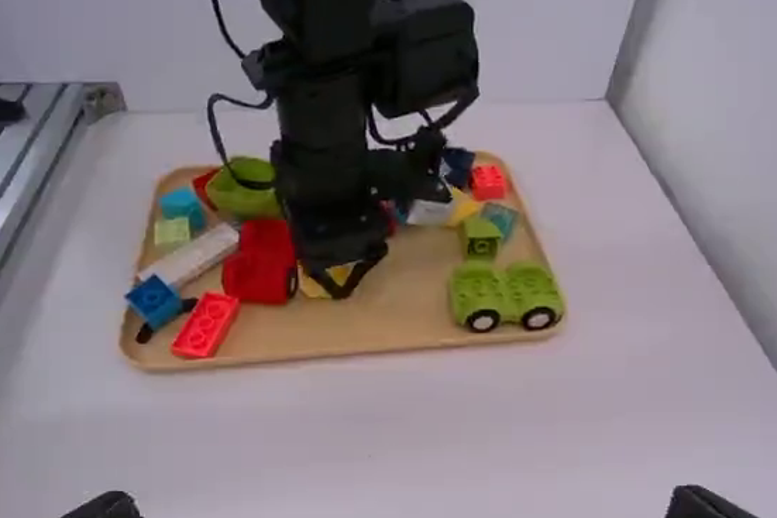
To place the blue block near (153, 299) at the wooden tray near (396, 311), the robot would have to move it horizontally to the right in the image.
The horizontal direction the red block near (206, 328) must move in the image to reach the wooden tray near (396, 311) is right.
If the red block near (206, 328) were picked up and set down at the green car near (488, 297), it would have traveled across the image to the right.
